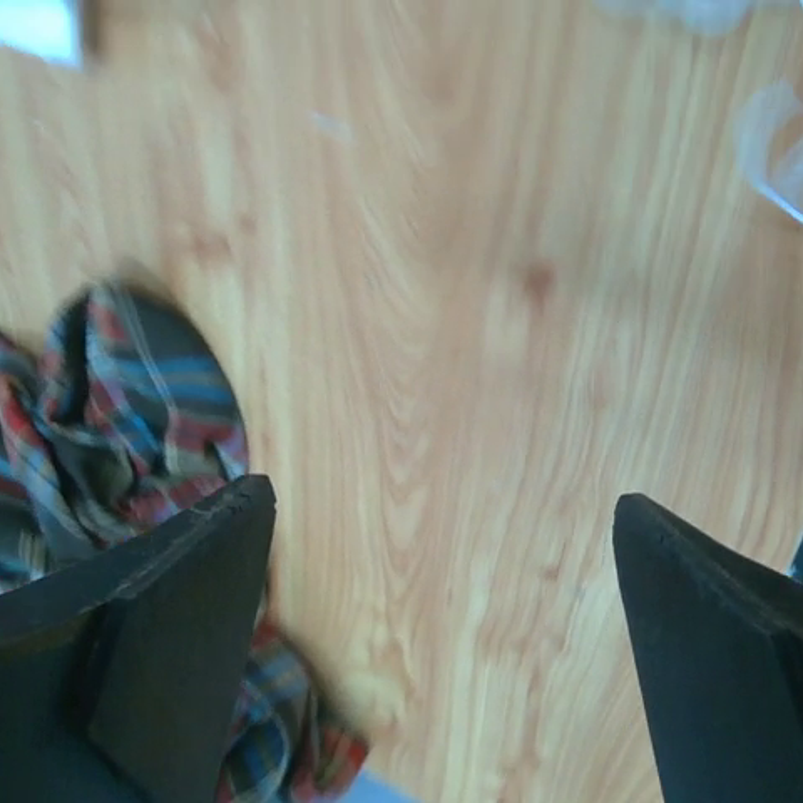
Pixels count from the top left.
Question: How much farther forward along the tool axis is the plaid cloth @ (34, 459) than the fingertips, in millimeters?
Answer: 136 mm

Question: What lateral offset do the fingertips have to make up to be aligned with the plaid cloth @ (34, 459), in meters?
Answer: Left: 0.217 m

